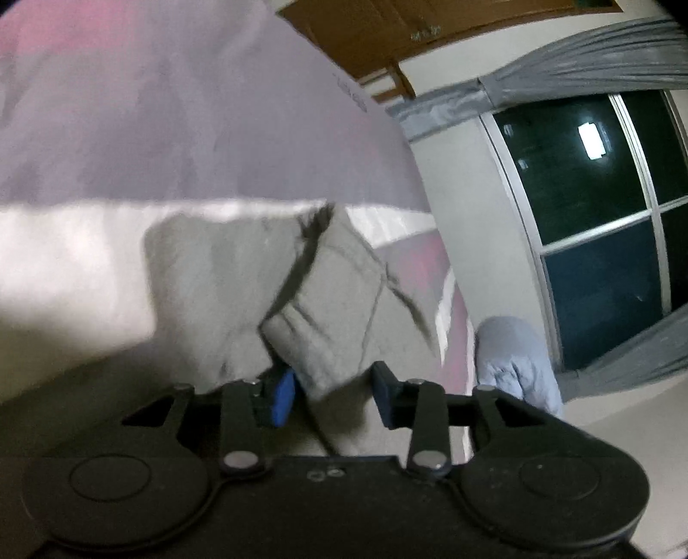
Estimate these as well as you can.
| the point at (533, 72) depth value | 1062 mm. |
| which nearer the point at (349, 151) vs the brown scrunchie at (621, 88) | Not in the image. |
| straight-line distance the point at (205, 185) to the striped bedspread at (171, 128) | 36 mm. |
